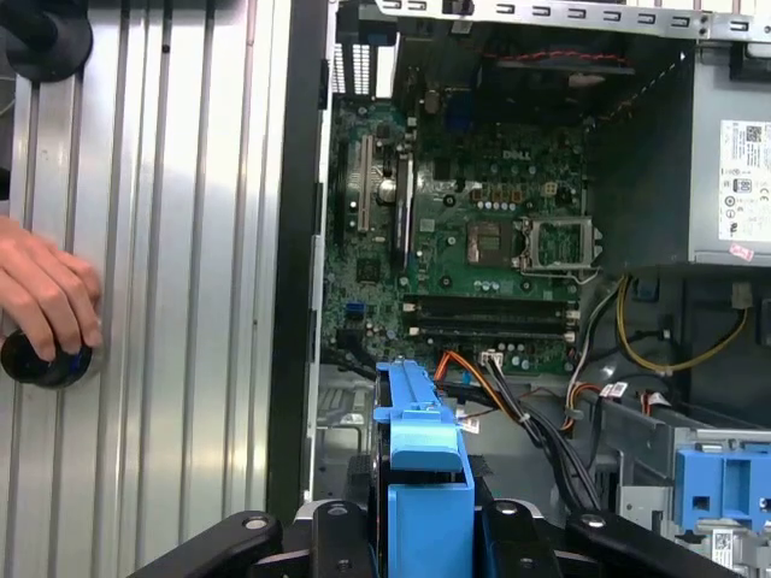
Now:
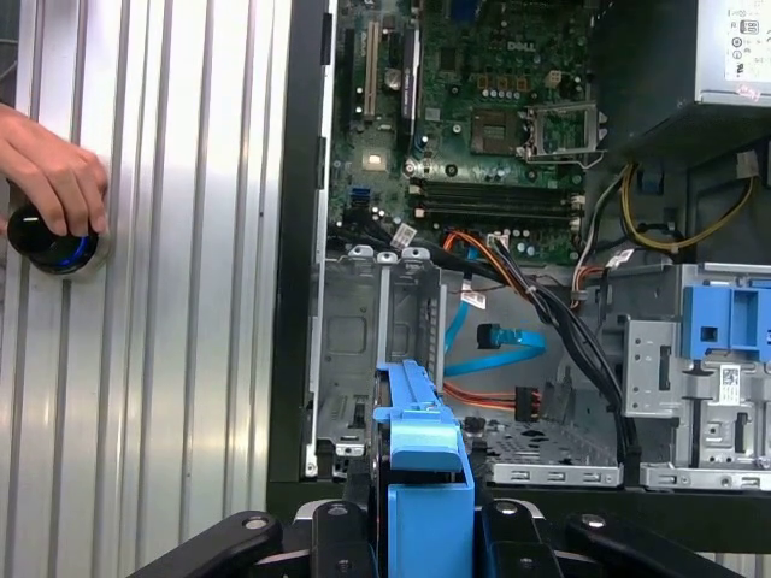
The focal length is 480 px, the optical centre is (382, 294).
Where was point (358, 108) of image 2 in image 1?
[352, 222]
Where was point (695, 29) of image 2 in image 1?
[688, 187]
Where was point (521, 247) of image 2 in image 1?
[515, 361]
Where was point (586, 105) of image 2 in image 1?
[581, 220]
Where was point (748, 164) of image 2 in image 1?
[743, 296]
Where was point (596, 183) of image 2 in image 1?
[592, 291]
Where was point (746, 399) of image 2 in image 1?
[739, 562]
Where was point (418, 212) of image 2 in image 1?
[412, 330]
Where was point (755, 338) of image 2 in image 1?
[748, 507]
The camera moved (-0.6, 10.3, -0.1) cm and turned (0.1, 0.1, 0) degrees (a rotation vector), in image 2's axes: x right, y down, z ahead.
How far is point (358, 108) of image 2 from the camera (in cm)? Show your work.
In image 1: (352, 222)
Lens distortion: small
With the camera's turn undone = (352, 222) rotated by (-0.1, -0.1, 0) degrees = (351, 223)
Disparity in y = 223 - 108 = 115 px
Pixels from centre = 223 - 294 = -71 px
Depth = (focal length * move down - pixels from centre * move ahead) / disparity = (480 * 10.3 - (-71) * (-0.1)) / 115 = (4944 - 7.1) / 115 = 4936.9 / 115 = 42.9 cm
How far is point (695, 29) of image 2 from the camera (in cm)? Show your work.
In image 1: (688, 187)
Lens distortion: small
With the camera's turn undone = (688, 187) rotated by (-0.1, -0.1, 0) degrees = (687, 188)
Disparity in y = 188 - 29 = 159 px
Pixels from centre = 188 - 294 = -106 px
Depth = (focal length * move down - pixels from centre * move ahead) / disparity = (480 * 10.3 - (-106) * (-0.1)) / 159 = (4944 - 10.6) / 159 = 4933.4 / 159 = 31.0 cm
